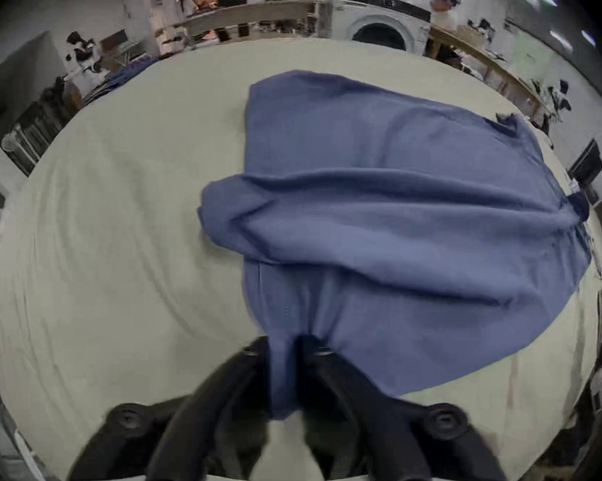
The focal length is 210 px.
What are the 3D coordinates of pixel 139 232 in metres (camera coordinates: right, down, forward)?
(-0.124, -0.007, 0.126)

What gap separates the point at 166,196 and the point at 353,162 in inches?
6.64

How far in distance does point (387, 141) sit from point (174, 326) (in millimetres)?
251

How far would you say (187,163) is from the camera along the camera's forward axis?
0.517ft

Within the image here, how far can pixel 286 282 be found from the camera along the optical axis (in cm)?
13.9

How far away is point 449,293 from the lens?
5.34 inches

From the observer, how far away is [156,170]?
15.5cm

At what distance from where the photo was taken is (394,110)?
21.8 centimetres

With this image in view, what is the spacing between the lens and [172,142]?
0.569 feet

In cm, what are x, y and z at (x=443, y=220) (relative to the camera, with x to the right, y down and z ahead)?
(12.6, -1.8, 15.5)

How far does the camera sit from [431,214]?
154 millimetres

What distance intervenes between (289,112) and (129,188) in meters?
0.187

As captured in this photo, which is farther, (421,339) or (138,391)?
(421,339)

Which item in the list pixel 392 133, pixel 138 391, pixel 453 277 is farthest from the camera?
pixel 392 133

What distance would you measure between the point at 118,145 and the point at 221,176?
7.75 inches

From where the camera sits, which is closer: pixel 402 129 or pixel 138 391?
pixel 138 391

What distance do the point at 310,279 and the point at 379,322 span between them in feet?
0.200

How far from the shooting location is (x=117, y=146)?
0.587 ft

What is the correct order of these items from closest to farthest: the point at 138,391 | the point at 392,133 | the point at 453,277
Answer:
the point at 138,391, the point at 453,277, the point at 392,133

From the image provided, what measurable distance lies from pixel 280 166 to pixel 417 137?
17.3cm

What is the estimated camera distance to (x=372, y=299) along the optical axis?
140 mm

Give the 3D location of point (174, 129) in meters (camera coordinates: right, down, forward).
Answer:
(-0.142, -0.131, 0.185)

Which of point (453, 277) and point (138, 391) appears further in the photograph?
point (453, 277)
